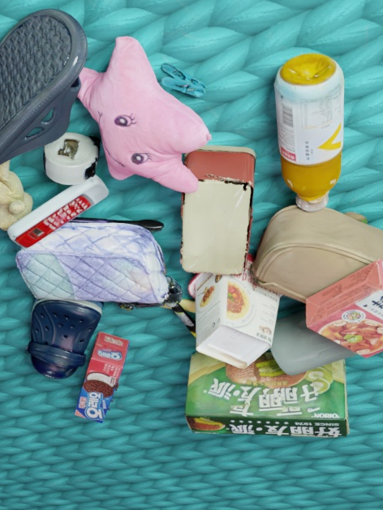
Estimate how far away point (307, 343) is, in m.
1.021
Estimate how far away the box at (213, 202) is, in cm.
91.1
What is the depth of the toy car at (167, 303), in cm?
108.1
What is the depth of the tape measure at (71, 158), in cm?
88.9
